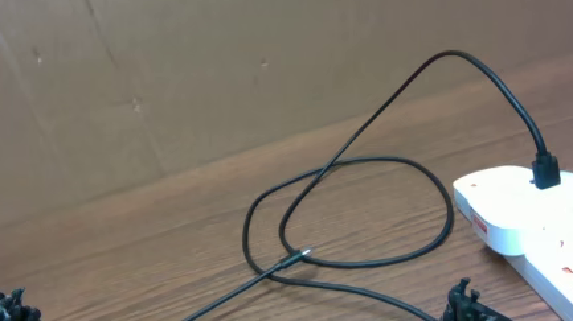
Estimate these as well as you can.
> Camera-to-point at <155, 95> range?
23.3 inches.
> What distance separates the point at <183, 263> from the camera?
16.9 inches.
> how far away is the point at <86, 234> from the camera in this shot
21.5 inches.
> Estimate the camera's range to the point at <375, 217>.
16.3 inches.
